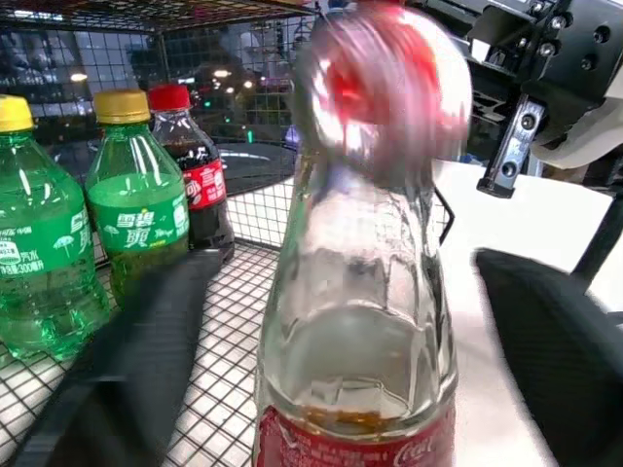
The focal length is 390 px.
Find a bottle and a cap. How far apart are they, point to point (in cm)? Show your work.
Bottle: at (134, 184), depth: about 23.5 cm
Cap: at (122, 106), depth: about 22.5 cm
Gap in the image plane: about 4.5 cm
Depth gap = 23.5 - 22.5 = 1.0 cm
Total distance = sqrt(gap in the image plane^2 + depth gap^2) = sqrt(4.5^2 + 1.0^2) = 4.6 cm
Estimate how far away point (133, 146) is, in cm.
23.8
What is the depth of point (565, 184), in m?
0.588
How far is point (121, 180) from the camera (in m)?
0.233
